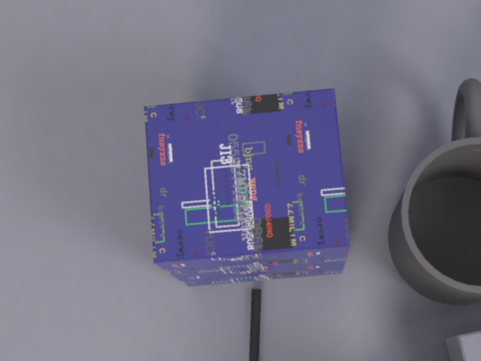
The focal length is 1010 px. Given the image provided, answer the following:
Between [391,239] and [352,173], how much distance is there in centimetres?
4.8

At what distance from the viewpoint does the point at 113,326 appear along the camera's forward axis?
0.525 meters

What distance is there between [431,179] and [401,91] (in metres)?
0.053

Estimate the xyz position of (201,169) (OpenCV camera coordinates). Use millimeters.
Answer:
(-16, -4, 416)

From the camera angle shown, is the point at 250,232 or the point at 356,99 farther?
the point at 356,99

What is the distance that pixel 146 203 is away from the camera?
0.536 m

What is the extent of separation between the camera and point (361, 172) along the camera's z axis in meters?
0.531

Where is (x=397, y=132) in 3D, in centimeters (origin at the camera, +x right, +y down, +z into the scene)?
(8.3, -2.5, 53.4)

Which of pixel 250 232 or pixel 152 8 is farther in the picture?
pixel 152 8

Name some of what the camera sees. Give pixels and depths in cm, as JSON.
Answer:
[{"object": "box", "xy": [247, 188], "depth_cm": 41.3}]

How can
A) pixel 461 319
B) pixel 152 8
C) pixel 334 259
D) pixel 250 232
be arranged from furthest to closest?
pixel 152 8 → pixel 461 319 → pixel 334 259 → pixel 250 232

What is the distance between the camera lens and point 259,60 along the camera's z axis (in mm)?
546

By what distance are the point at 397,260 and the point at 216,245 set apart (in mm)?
129

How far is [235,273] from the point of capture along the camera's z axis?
0.477m

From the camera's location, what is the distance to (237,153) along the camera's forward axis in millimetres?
416

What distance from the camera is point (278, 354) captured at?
51.7cm

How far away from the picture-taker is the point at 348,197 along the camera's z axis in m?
0.529

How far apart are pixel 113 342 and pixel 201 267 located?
10.8 centimetres
